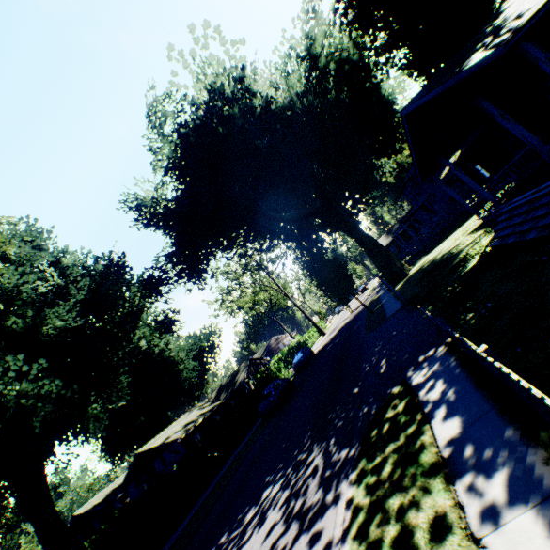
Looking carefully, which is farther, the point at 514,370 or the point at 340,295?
the point at 340,295

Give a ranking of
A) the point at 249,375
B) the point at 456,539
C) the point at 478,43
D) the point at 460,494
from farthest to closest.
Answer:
the point at 249,375, the point at 478,43, the point at 460,494, the point at 456,539

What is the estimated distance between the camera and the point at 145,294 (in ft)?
105

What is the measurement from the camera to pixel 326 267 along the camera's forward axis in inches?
952

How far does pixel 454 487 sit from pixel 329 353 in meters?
23.0

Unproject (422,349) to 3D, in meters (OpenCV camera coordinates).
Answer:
(4.64, 2.31, 9.34)

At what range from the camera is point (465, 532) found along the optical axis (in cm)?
335

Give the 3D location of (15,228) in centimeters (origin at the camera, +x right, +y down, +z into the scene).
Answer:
(-1922, -345, 2285)

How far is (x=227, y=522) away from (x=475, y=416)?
9.65 m

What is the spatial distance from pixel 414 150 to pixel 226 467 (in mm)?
20771

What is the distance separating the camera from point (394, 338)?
12950 millimetres

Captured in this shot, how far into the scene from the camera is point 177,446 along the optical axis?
34.9 meters

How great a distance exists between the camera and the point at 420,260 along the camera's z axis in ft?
104

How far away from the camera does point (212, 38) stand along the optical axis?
24.5m

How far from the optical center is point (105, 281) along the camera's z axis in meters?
28.2

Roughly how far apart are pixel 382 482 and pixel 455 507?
1.78 meters

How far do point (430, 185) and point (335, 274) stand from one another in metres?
22.1

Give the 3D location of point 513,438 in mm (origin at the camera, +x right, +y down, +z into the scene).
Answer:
(3105, 2117, 3865)

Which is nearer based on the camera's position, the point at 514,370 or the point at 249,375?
the point at 514,370

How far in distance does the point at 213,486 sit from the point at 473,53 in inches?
860

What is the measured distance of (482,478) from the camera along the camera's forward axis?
3757 millimetres

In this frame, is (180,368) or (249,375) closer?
(249,375)

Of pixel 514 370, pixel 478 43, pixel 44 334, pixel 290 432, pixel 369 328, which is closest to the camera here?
pixel 514 370
